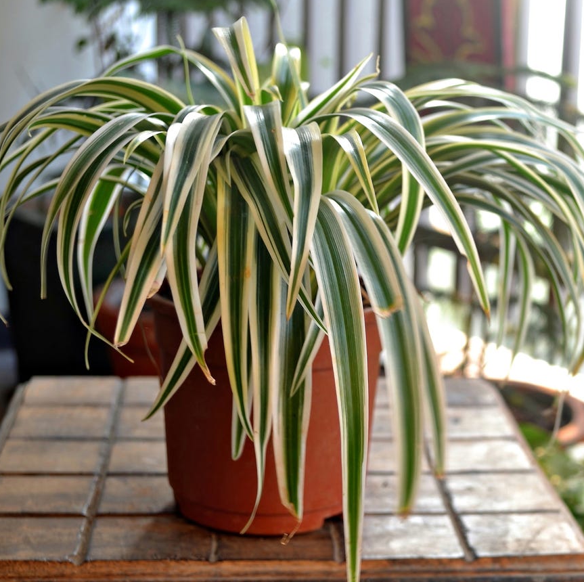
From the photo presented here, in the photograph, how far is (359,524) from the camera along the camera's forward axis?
529mm

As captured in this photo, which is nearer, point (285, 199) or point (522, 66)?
point (285, 199)

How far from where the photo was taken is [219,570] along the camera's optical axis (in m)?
0.74

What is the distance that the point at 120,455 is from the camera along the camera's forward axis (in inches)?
36.6

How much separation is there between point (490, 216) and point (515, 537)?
1392 mm

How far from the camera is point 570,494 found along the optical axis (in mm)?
1417

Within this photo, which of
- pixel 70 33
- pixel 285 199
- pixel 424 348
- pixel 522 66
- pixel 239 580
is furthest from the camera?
pixel 70 33

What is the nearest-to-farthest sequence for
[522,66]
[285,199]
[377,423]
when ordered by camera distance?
[285,199], [377,423], [522,66]

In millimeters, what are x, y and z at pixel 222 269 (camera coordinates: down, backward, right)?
(-16, -617, -50)

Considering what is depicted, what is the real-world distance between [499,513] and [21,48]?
2443 millimetres

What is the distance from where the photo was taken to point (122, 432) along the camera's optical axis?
985 millimetres

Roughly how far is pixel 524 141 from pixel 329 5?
7.43 feet

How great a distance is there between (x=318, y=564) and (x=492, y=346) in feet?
5.87

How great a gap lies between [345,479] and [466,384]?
2.15 feet

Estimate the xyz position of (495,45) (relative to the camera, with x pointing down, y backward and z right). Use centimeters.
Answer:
(-66, -224, 54)

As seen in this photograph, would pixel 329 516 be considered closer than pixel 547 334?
Yes

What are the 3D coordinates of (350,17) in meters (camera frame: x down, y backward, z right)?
(-0.89, -2.74, 0.19)

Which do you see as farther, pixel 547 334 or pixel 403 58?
pixel 403 58

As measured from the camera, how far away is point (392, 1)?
2956 millimetres

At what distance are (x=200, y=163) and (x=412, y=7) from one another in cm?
186

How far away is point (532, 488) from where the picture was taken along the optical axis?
88cm

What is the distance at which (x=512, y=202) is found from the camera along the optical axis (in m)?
0.81

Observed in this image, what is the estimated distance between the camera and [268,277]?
65 cm
